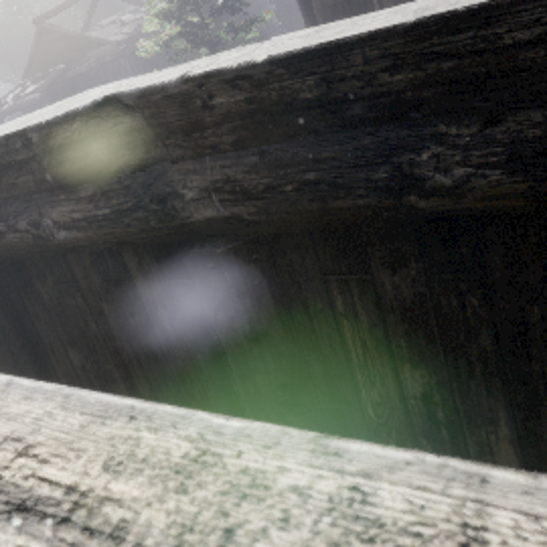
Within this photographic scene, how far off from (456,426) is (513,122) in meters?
1.69

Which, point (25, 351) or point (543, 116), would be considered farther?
point (25, 351)

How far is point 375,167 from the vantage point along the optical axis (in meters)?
2.58

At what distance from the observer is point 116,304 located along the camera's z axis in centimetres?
399

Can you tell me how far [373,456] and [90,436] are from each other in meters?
0.38

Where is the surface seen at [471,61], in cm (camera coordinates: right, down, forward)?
(64, -72, 230)

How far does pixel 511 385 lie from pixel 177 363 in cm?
186

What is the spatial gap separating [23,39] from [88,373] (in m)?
59.9

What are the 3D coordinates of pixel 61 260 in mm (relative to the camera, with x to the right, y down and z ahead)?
(-1346, -85, 3955)

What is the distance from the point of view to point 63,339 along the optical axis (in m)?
4.51

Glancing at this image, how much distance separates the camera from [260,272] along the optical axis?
3321 mm

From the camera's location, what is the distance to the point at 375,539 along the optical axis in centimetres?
63

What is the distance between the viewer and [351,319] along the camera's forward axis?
3.33 m

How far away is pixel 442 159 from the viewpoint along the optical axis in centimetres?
247

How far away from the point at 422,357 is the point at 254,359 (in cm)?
84

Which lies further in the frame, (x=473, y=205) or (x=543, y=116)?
(x=473, y=205)

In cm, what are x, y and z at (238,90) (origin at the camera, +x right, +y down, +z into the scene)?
(-15, -77, 267)

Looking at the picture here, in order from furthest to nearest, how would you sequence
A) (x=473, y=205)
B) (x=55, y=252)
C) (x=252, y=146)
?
(x=55, y=252), (x=252, y=146), (x=473, y=205)

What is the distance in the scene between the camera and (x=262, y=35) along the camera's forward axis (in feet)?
119

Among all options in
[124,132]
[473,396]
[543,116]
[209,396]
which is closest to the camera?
[543,116]

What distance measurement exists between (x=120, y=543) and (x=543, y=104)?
6.87ft

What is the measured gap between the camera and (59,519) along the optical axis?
2.37 feet

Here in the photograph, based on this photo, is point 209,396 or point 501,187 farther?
point 209,396
